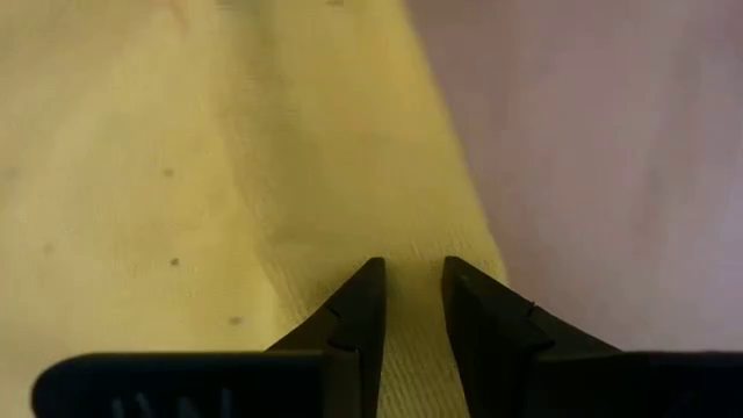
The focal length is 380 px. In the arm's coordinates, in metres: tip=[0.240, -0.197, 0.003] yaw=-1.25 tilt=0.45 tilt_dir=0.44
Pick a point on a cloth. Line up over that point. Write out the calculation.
Cloth: pixel (230, 158)
Going straight down, the gripper lands at: (408, 276)
Error right in the image ≈ -0.056 m
Error up in the image ≈ 0.037 m
Image right, in the arm's axes = (cos(yaw), sin(yaw)) = (cos(-1.25), sin(-1.25)) = (0.315, -0.949)
Image up, in the arm's axes = (-sin(yaw), cos(yaw)) = (0.949, 0.315)
Move = error right · image right + error up · image up = -0.056 · (0.315, -0.949) + 0.037 · (0.949, 0.315) = (0.017, 0.065) m
New position = tip + move = (0.240, -0.197) + (0.017, 0.065) = (0.257, -0.132) m
Length of the move = √(0.017² + 0.065²) = 0.067 m
Lined up already (within 0.02 m)? 0.067 ≥ 0.02, so no
